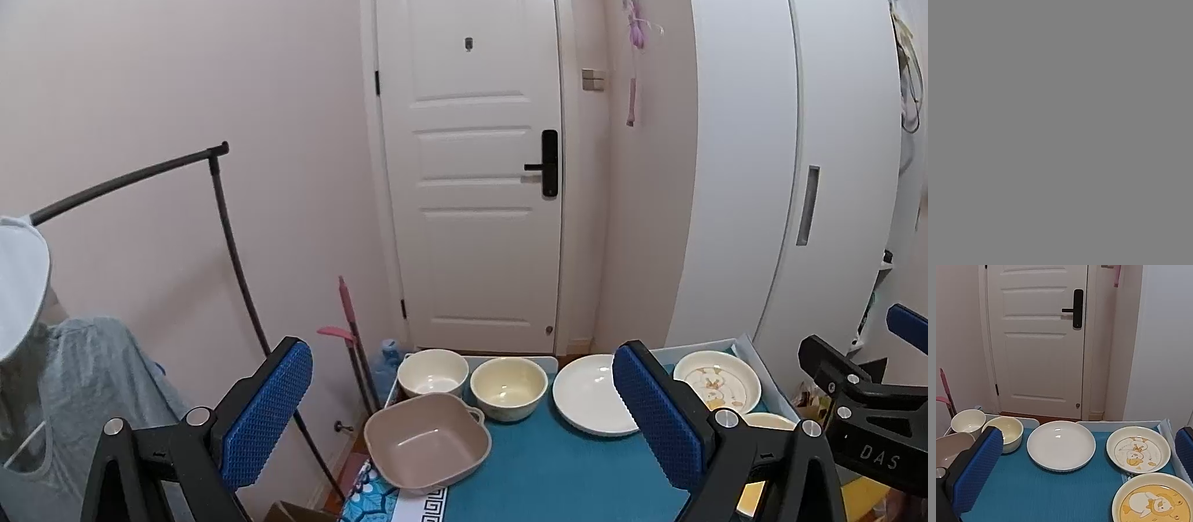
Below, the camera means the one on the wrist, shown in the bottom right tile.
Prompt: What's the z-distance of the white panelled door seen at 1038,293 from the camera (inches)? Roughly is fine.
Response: 48

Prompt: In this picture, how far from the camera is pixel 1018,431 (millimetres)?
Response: 541

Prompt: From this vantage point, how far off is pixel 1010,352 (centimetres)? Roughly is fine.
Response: 149

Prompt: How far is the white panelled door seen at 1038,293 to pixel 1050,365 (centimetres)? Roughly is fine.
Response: 54

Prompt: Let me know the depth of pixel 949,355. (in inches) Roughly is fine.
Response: 43

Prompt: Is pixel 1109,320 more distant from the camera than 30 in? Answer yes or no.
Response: Yes

